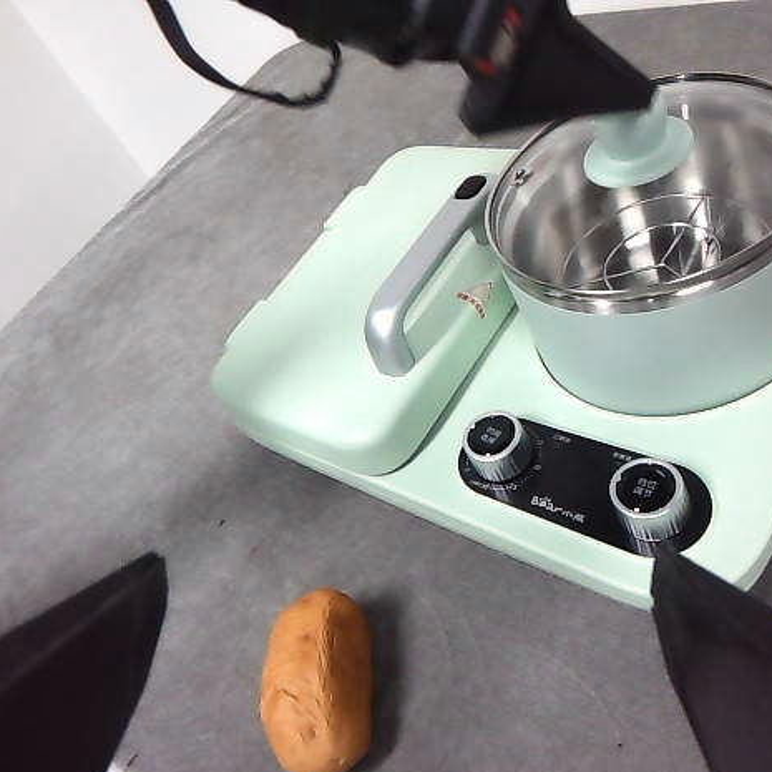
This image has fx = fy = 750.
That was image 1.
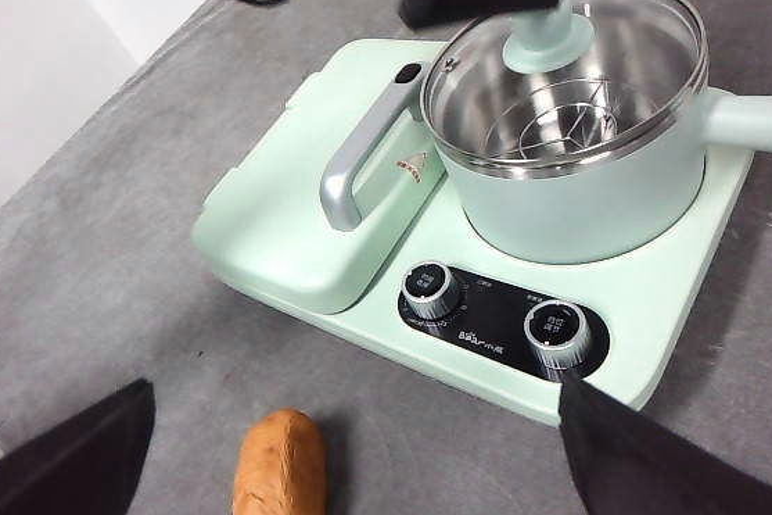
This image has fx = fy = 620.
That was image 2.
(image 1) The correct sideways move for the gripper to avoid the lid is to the left.
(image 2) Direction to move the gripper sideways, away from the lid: left.
